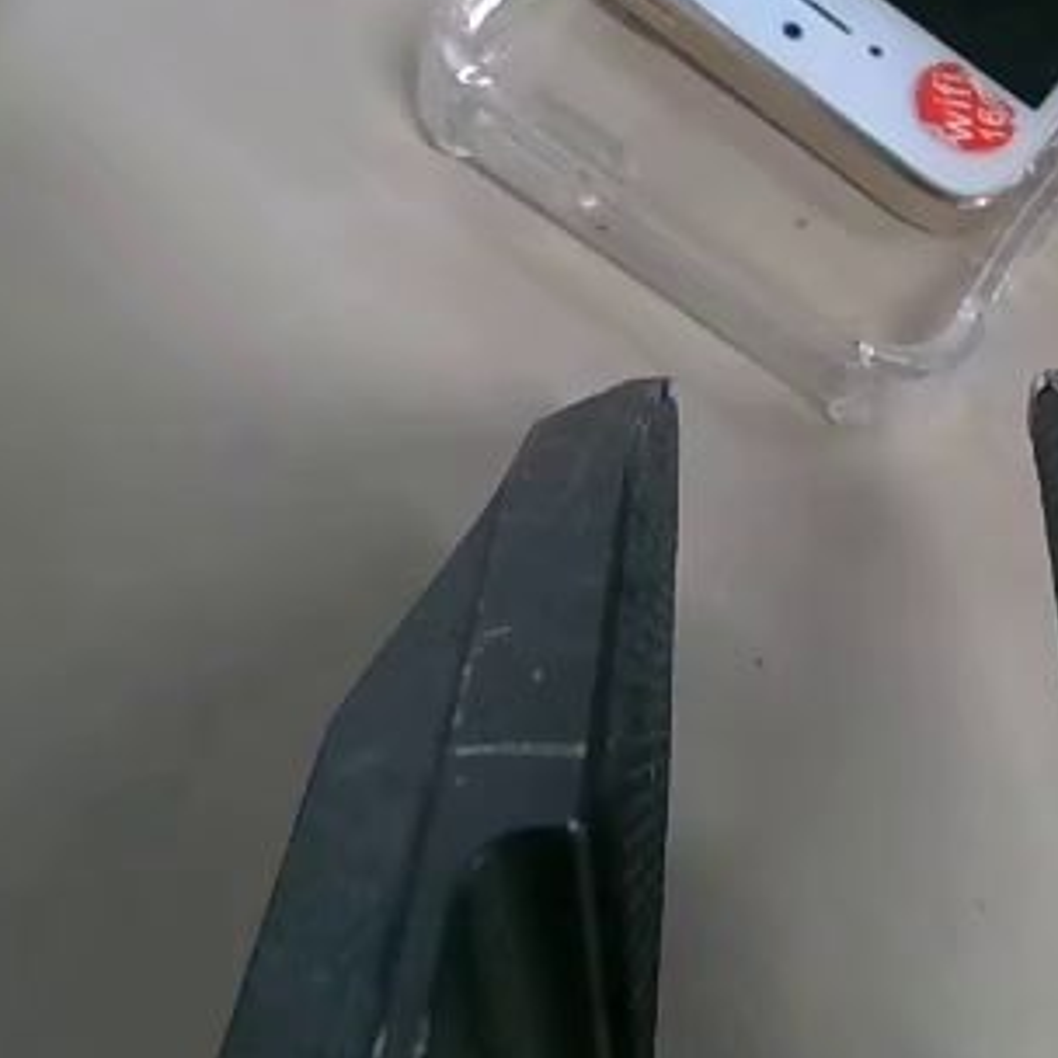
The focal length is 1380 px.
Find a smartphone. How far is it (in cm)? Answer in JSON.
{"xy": [930, 57], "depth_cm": 14.0}
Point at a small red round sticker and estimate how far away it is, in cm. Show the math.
Location: (962, 116)
Edge pixels: (920, 78), (1001, 144)
Apparent size = sqrt((1001 - 920)^2 + (144 - 78)^2) = 104 px
True size: about 1.0 cm
Distance = focal length * true size / apparent size = 1380 * 1.0 / 104 = 13.3 cm
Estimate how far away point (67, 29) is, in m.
0.124
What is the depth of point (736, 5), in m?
0.136
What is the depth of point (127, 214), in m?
0.117
